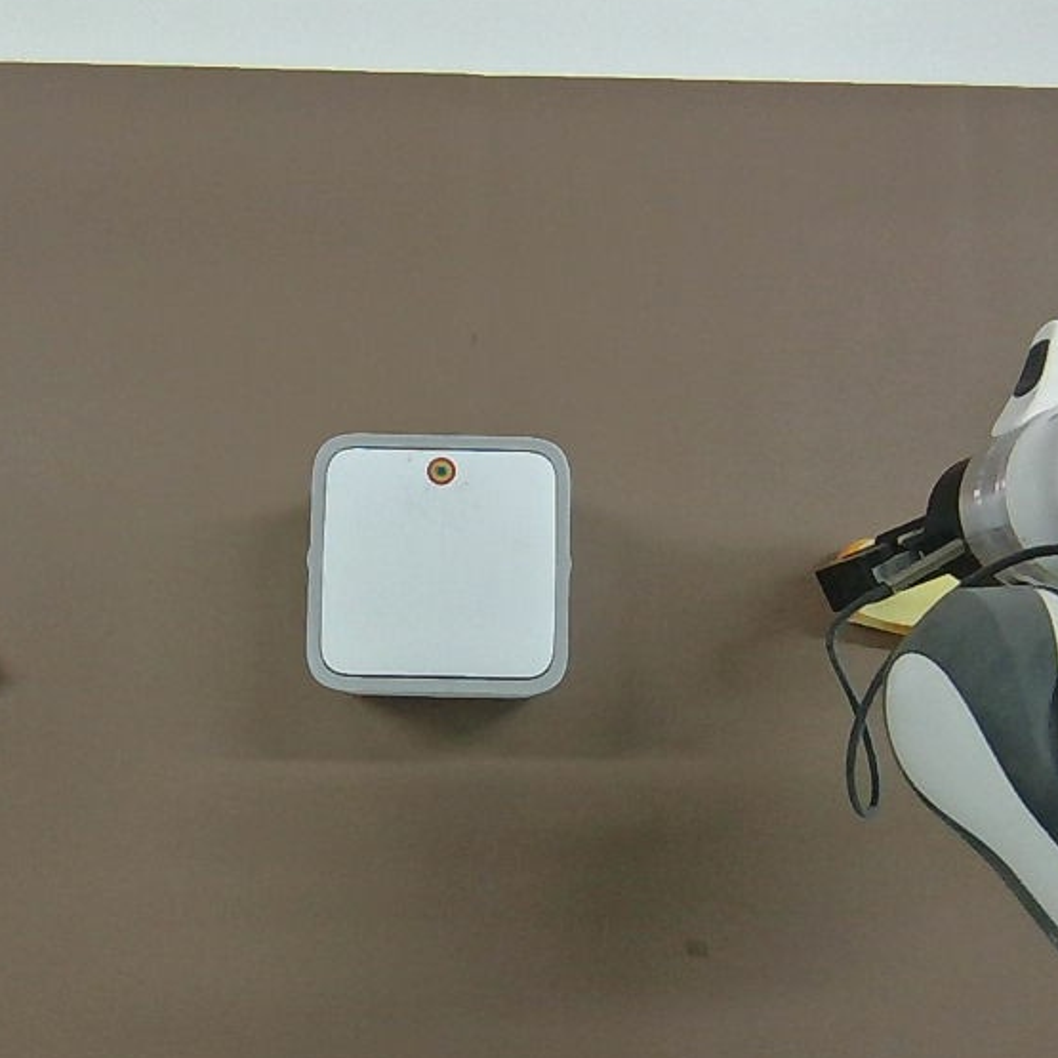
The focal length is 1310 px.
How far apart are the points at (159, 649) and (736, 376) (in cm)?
43.4
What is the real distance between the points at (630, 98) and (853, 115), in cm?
16.0
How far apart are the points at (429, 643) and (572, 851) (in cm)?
19.8
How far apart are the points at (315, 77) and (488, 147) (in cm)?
13.4
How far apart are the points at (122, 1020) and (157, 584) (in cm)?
28.4
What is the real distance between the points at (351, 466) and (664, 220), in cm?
31.9
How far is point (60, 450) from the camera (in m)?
0.890
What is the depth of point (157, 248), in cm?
91.5
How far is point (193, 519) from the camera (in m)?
0.888
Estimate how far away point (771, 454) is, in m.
0.892
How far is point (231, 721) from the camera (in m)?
0.862
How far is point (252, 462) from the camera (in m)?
0.891
